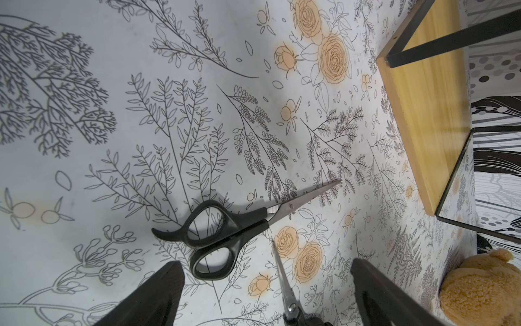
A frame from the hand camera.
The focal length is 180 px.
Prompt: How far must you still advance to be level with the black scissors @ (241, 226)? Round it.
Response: 4 cm

